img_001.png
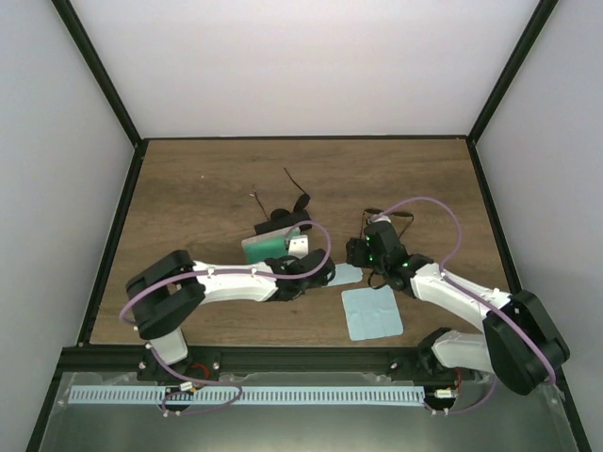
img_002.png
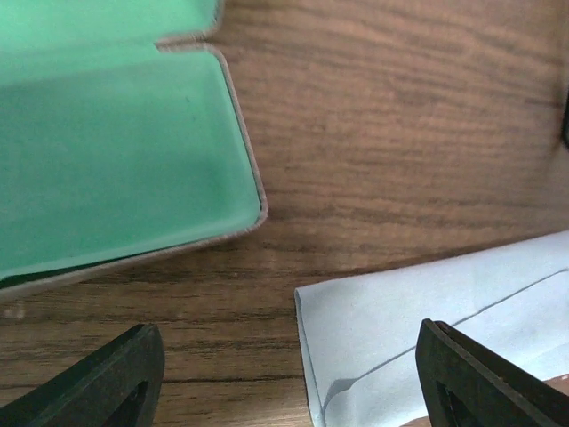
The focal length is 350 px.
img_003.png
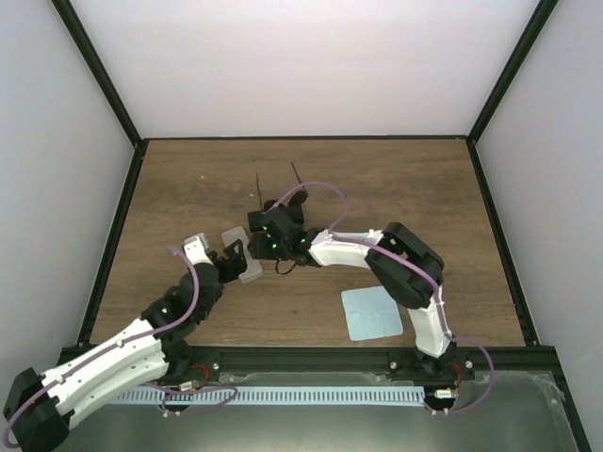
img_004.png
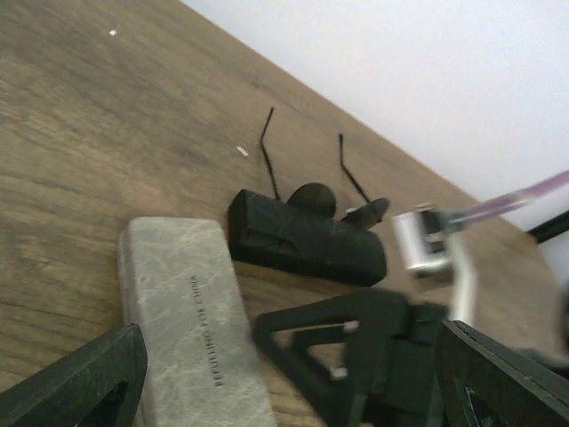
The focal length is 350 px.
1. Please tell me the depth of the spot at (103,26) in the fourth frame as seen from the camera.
The depth is 36.0 centimetres.
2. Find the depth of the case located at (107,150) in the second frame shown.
12.0 centimetres from the camera.
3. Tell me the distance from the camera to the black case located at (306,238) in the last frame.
Roughly 29.9 centimetres.
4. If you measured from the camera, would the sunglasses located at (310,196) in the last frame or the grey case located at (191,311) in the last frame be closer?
Pretty sure it's the grey case.
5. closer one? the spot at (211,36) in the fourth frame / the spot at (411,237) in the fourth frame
I'd say the spot at (411,237) in the fourth frame.
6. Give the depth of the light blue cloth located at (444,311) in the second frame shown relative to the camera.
Estimated at 14.1 centimetres.
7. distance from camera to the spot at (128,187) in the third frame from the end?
12.0 centimetres.
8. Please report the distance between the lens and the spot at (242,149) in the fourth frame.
37.6 centimetres, roughly.
